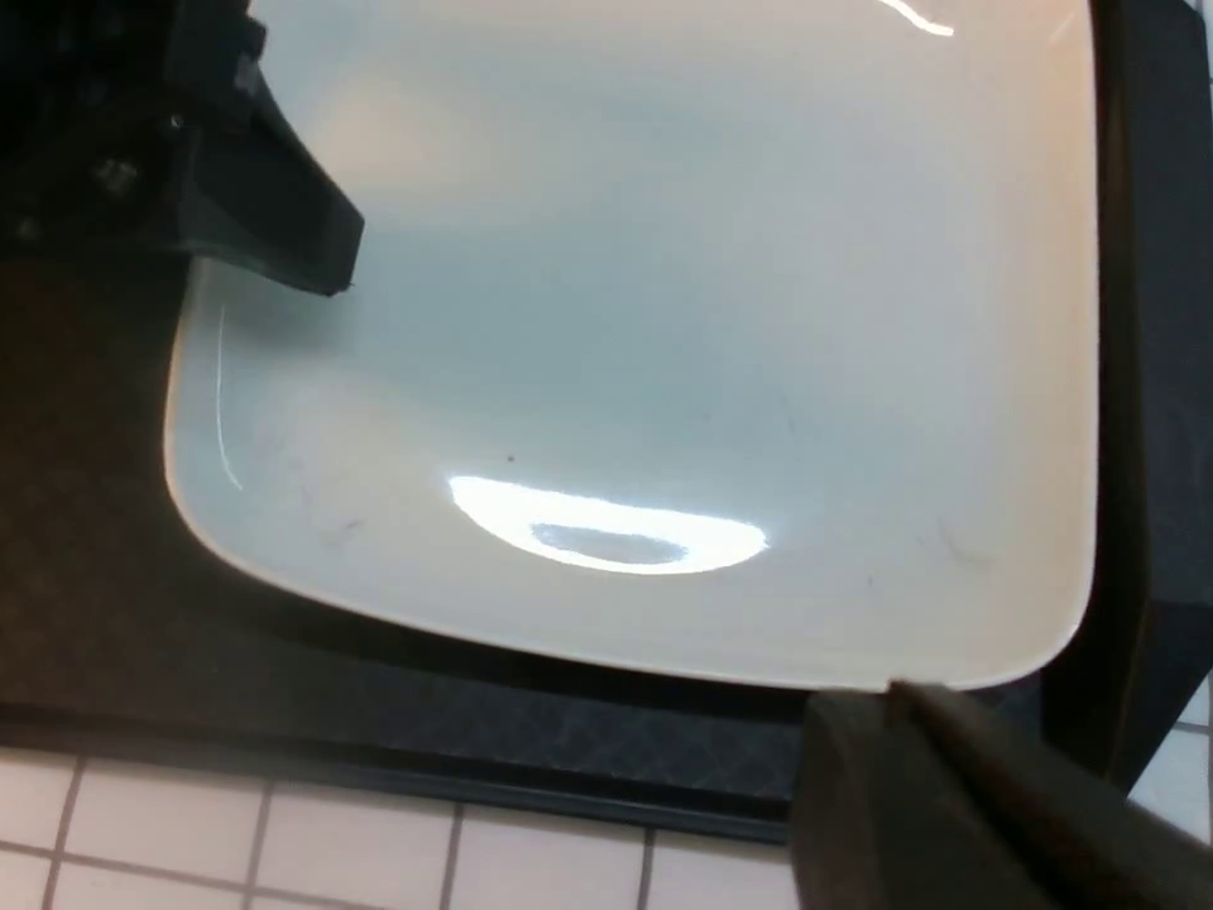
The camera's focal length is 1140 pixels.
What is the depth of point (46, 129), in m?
0.225
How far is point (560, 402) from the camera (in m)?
0.319
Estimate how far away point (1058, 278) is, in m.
0.328
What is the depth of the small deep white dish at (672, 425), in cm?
31.8
